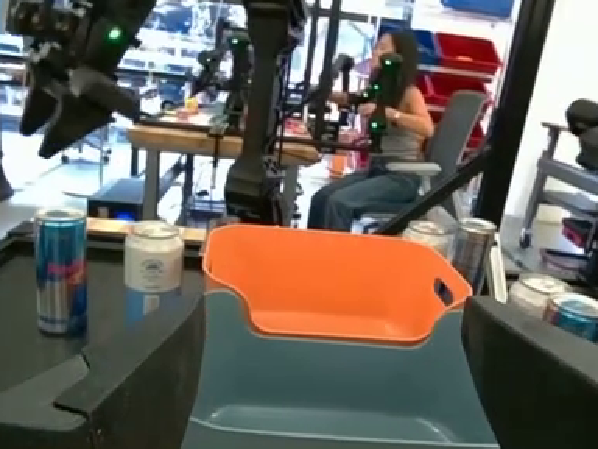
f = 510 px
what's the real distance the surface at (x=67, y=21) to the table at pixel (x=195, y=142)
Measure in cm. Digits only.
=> 166.2
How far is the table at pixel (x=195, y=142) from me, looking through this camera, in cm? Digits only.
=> 208.9
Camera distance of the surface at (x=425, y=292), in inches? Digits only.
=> 24.4
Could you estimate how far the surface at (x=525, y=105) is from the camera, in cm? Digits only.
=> 74.7
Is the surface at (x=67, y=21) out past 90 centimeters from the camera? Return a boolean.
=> false
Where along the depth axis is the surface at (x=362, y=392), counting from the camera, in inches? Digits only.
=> 19.0
